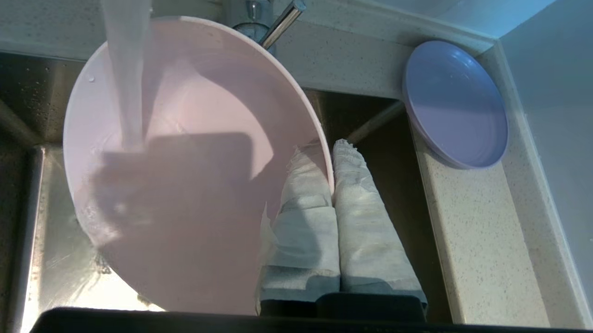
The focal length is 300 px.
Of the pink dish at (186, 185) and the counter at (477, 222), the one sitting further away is the counter.
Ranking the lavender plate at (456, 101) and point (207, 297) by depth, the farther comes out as the lavender plate at (456, 101).
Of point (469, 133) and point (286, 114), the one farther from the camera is point (469, 133).
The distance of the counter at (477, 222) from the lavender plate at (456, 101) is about 190 mm.
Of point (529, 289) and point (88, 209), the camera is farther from point (529, 289).
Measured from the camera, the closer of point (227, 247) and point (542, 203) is point (227, 247).
